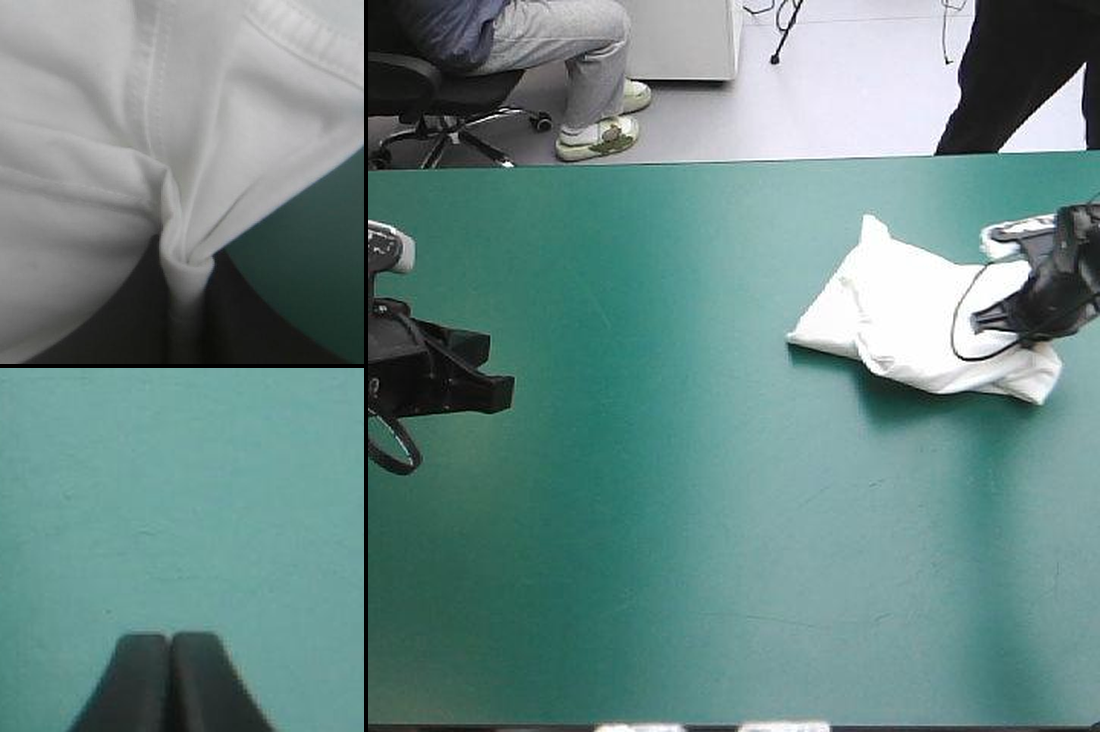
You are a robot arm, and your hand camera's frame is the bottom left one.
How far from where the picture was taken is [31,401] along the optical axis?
0.47 metres

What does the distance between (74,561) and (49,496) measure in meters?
0.04

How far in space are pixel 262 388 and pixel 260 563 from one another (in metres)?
0.10

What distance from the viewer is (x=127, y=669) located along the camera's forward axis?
10.5 centimetres

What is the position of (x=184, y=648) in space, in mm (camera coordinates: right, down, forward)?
(0, 12, 112)

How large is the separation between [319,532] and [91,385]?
146 millimetres

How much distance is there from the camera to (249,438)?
476 mm

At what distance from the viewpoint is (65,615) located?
43.5 centimetres

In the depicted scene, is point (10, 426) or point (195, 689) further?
point (10, 426)

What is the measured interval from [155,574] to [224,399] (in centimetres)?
10.8

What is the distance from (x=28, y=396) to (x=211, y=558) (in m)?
0.13

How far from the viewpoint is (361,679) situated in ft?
1.44

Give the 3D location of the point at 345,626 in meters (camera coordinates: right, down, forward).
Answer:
(0.080, 0.037, 0.447)

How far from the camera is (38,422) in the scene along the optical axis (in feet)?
1.53

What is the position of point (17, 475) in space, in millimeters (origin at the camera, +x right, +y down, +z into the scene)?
(-85, -39, 457)

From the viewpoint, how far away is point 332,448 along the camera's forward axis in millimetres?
479

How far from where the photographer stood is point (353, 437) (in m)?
0.48

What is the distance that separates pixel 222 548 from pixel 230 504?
0.03 meters

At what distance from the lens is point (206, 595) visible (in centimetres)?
44.5
